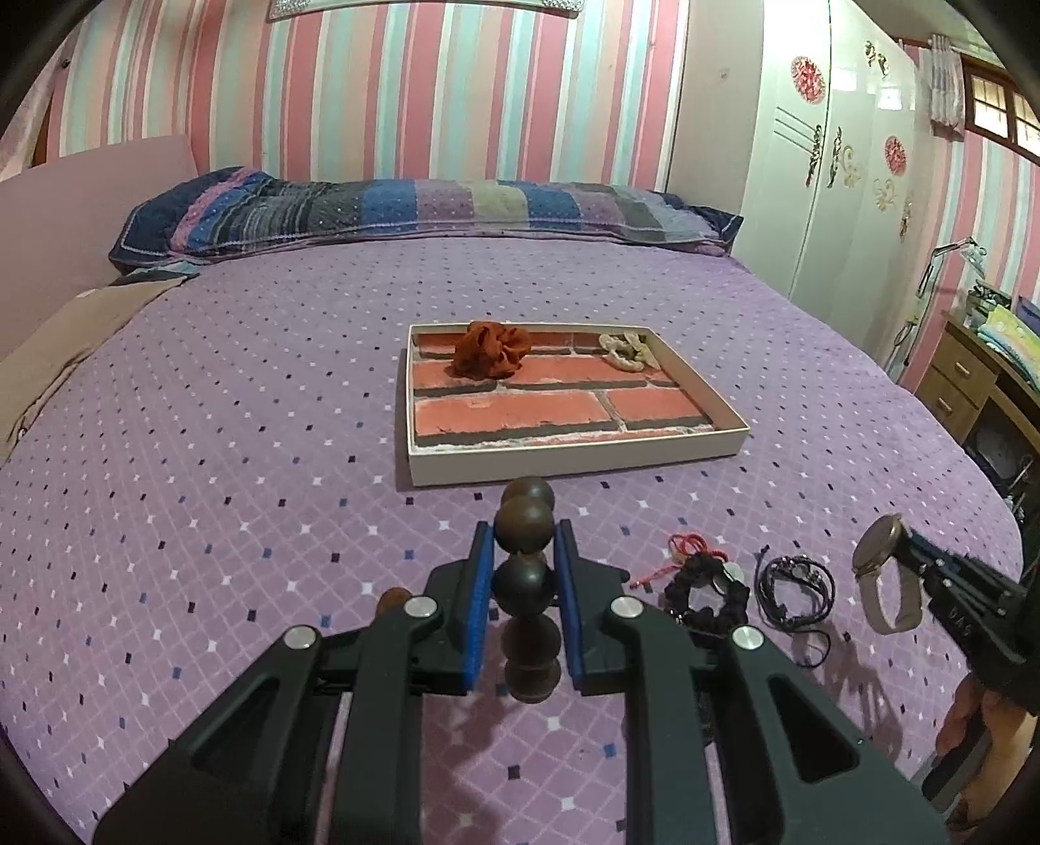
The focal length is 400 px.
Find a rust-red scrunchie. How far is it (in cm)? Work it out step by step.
Location: (491, 349)
Edge pixels: (456, 345), (521, 358)
Apparent span = √((521 − 456)² + (358 − 345)²) = 66 px
Physical span ≈ 7.6 cm
Depth = focal length × physical span ÷ apparent span = 400 × 7.6 ÷ 66 = 46.1 cm
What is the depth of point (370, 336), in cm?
50.5
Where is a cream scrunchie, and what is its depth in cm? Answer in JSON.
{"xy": [628, 349], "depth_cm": 51.2}
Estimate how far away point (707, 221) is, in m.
1.261
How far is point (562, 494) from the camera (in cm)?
31.3
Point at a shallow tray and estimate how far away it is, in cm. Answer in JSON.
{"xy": [572, 455], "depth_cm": 32.0}
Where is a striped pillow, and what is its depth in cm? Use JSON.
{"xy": [416, 212], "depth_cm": 98.4}
